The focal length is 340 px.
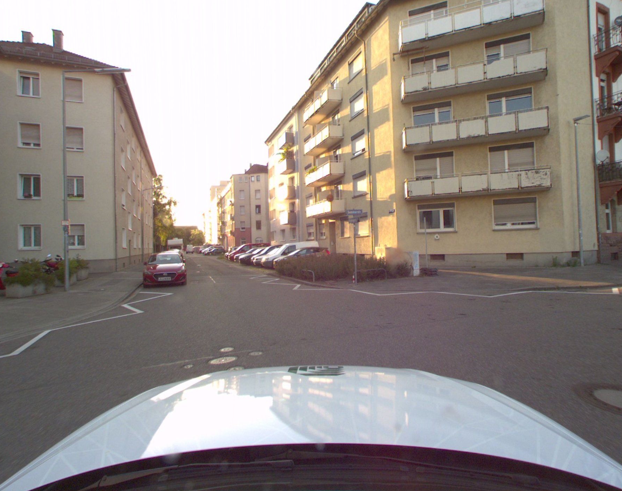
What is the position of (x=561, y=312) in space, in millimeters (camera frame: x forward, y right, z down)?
(7016, 5130, 1348)

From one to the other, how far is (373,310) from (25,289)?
11600 mm

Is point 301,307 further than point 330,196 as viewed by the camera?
No

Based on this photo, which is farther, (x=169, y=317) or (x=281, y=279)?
(x=281, y=279)

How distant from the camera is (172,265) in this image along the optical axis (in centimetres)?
1473

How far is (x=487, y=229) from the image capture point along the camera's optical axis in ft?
59.3

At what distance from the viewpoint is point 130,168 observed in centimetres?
3087

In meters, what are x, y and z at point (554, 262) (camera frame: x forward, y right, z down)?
(16.95, 12.09, 0.81)

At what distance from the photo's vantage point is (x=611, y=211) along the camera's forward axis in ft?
63.2

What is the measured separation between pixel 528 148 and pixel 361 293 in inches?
530

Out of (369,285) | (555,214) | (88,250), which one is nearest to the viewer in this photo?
(369,285)

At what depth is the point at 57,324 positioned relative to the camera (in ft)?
26.1

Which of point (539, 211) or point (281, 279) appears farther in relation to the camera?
point (539, 211)

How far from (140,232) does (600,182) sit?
3975 centimetres

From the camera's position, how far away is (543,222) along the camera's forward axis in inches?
675

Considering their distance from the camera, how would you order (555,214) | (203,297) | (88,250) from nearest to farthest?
(203,297) → (555,214) → (88,250)

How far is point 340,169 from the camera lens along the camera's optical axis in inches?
1005

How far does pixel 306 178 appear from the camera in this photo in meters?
30.1

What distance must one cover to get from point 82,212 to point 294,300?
1914 centimetres

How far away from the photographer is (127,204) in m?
28.5

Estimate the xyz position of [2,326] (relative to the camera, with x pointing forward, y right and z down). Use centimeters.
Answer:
(757, -685, 177)

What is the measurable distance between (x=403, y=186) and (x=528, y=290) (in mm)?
10252

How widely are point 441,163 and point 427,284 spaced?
9.41 meters
